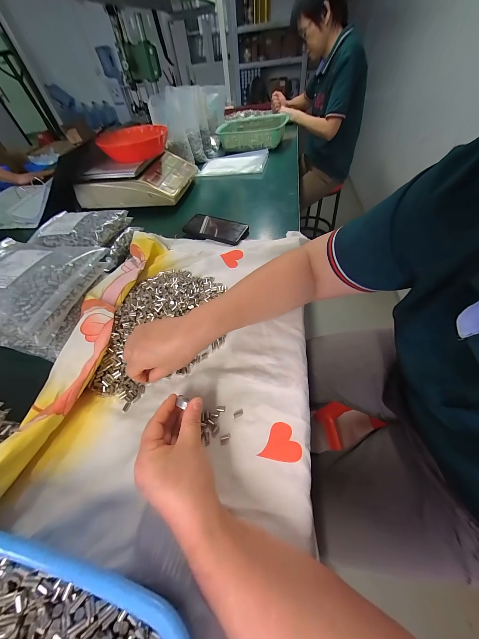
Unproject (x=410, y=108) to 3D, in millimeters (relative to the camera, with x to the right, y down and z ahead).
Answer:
(920, -1136, 1156)

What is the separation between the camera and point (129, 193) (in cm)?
62.2

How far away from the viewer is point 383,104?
3.566 ft

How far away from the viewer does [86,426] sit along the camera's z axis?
0.28m

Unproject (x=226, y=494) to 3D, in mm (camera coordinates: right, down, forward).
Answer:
(-14, 186, 228)

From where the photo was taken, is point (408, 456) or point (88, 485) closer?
point (88, 485)

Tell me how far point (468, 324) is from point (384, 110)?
62.27 inches

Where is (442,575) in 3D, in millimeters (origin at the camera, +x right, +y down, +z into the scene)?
(275, 346, 290)

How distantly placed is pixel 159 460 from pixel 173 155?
0.90 metres

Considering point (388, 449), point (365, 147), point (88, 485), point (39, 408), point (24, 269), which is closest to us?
point (88, 485)

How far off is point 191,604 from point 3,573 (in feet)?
0.49

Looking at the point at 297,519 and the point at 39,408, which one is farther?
the point at 39,408

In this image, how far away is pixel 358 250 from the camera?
251mm

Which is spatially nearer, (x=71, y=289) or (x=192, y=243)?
(x=71, y=289)

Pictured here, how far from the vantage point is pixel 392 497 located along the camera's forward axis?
1.107 ft

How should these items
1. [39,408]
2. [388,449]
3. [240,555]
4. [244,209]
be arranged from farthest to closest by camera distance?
1. [244,209]
2. [388,449]
3. [39,408]
4. [240,555]

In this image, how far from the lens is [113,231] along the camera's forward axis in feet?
1.49

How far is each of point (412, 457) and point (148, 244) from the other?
63.2cm

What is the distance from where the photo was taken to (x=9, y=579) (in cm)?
16.4

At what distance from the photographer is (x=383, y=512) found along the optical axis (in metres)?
0.33

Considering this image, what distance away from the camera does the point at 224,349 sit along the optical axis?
0.34 metres

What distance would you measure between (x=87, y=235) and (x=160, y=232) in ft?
1.27

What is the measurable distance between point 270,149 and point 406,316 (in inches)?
36.76
